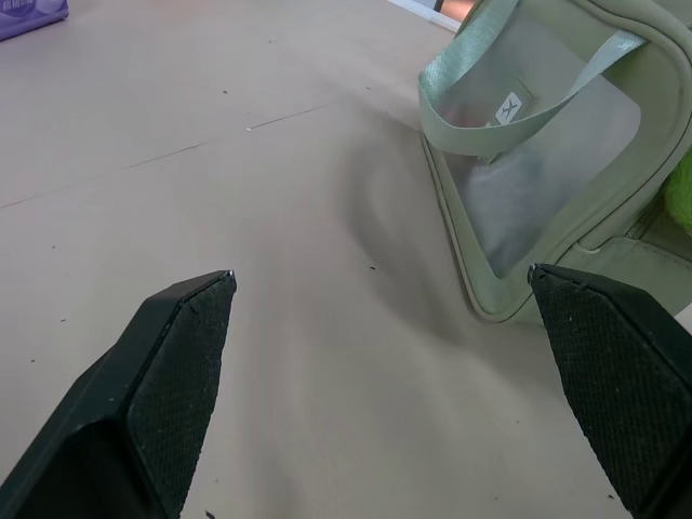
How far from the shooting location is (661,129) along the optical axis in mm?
158

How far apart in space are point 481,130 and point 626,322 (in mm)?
173

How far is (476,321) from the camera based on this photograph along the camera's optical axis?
0.244 meters

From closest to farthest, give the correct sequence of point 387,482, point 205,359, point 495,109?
point 205,359
point 387,482
point 495,109

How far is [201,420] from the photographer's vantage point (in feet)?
0.258

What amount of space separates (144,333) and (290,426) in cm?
12.0

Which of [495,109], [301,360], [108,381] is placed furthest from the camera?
[495,109]

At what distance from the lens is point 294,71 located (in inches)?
17.16

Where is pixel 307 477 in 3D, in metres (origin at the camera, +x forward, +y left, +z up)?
(0.161, 0.015, -0.083)

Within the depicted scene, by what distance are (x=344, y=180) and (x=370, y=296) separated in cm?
11.3

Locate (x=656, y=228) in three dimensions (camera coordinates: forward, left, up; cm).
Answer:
(18.0, -13.2, 1.3)

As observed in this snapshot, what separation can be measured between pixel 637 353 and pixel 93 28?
1.659 ft

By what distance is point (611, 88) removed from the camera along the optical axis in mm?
195

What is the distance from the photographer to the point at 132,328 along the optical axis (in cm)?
7.1

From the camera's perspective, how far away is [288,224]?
266mm

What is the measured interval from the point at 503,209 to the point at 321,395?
15.5 centimetres

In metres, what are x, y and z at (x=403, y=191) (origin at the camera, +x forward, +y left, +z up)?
(0.324, -0.043, 0.052)

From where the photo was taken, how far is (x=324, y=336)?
0.211m

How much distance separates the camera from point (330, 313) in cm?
22.3

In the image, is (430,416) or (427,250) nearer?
(430,416)

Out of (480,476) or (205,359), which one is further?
(480,476)

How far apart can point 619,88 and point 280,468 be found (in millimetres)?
207

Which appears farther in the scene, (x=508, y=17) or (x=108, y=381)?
(x=508, y=17)
